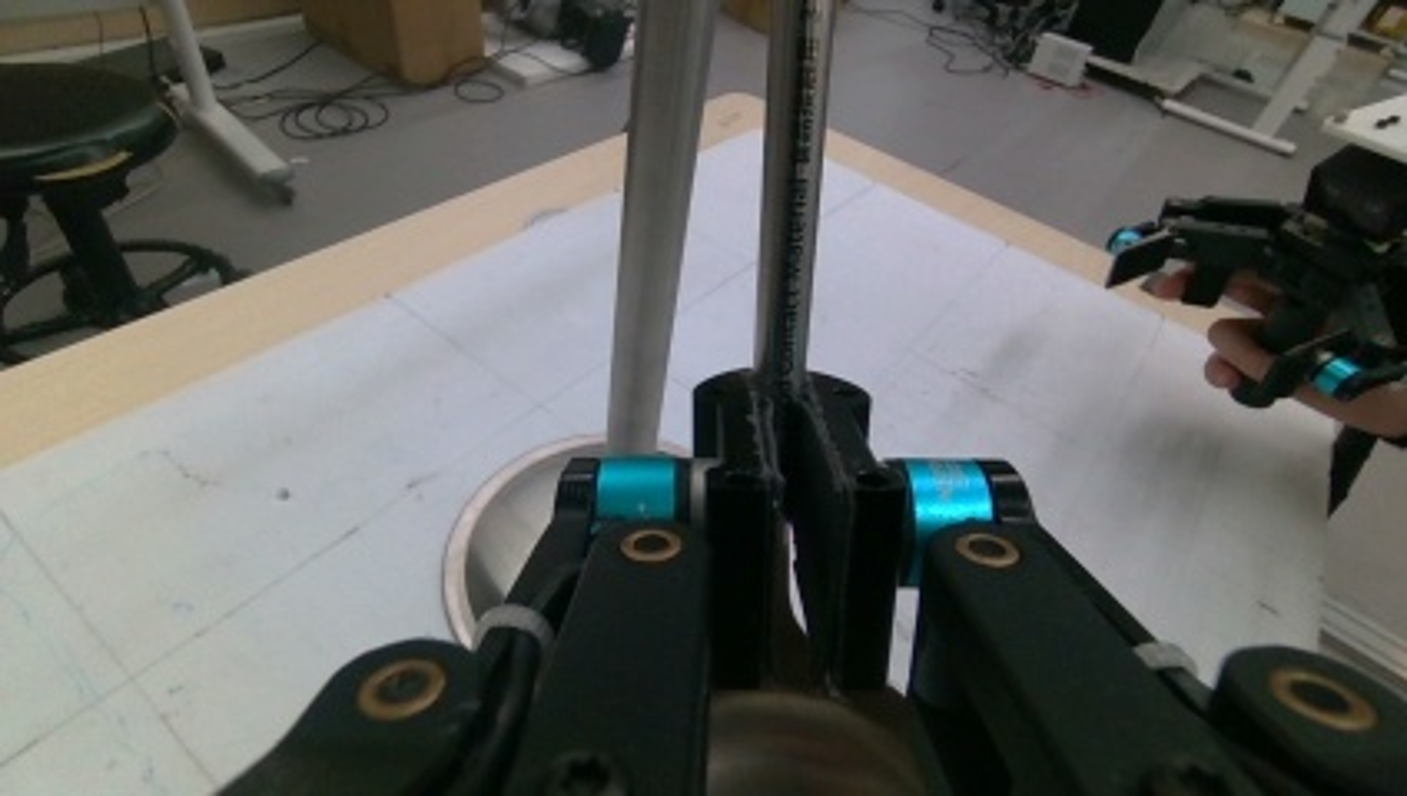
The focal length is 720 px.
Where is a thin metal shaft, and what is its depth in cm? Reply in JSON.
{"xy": [632, 363], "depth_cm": 23.2}
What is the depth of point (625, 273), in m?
0.210
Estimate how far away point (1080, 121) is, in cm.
283.6
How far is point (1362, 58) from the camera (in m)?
3.121
